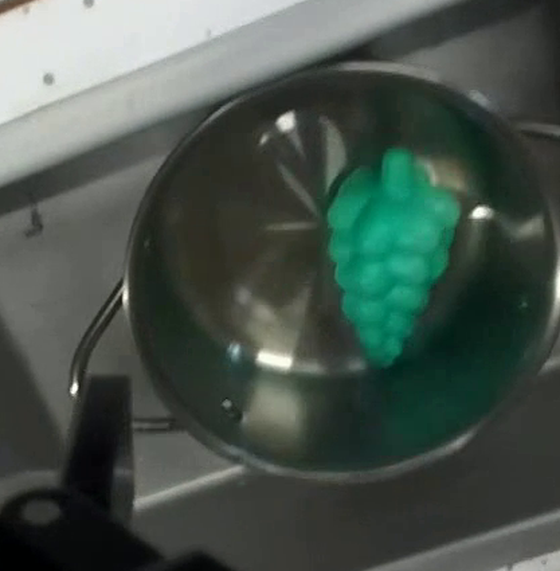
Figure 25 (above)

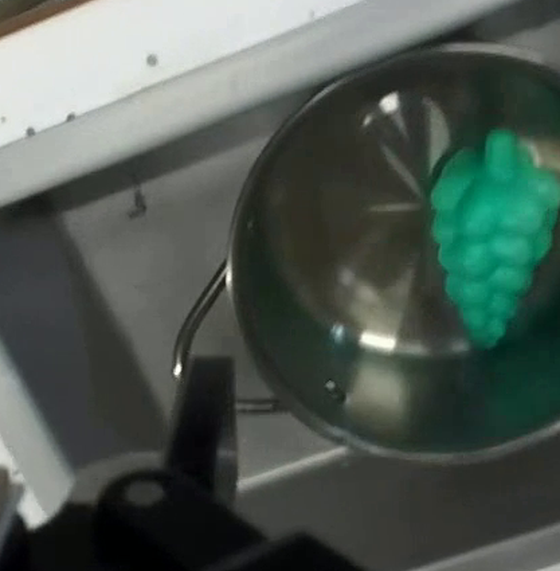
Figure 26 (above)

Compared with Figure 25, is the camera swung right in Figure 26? No.
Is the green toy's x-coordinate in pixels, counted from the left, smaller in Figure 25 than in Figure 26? Yes.
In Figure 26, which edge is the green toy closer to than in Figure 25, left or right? Right.
